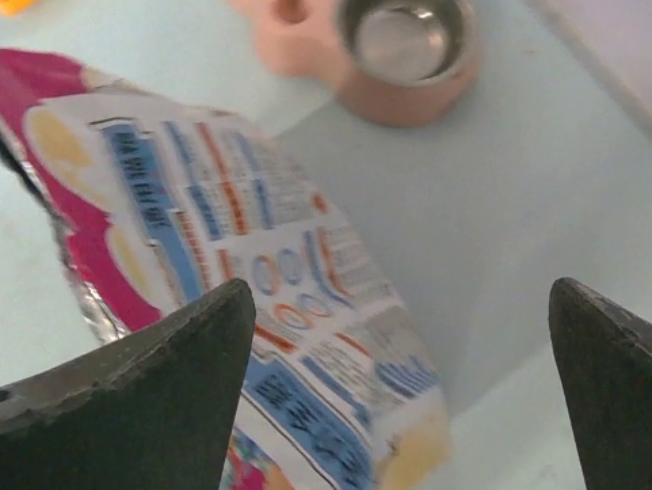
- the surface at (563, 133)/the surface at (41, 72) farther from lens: the surface at (563, 133)
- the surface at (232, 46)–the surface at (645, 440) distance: 56.0 cm
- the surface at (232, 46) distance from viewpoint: 57.9 cm
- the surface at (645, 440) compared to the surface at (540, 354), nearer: the surface at (645, 440)
